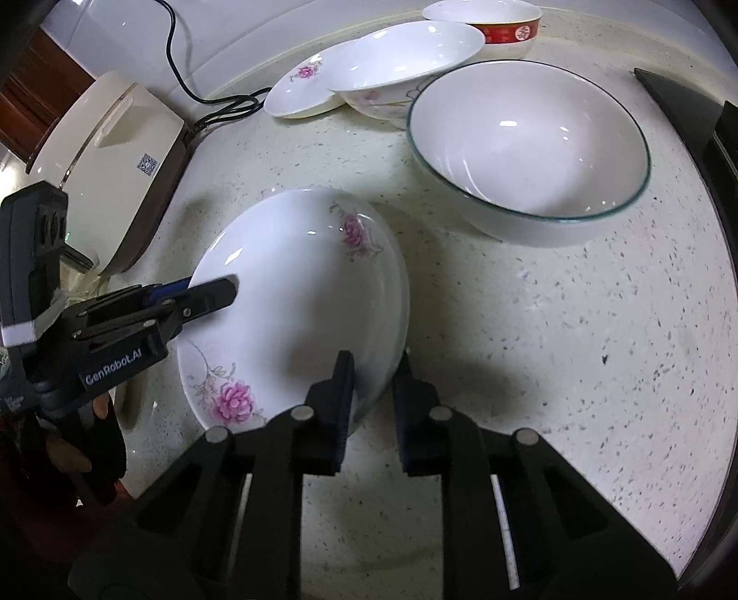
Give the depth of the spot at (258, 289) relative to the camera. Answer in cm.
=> 16.2
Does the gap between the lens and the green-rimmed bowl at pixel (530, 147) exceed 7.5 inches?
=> No
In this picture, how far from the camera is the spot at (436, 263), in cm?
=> 13.5
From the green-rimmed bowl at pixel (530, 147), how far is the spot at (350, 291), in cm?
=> 13.2
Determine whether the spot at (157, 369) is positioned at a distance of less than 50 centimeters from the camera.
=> Yes
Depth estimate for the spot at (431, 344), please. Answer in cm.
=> 12.5
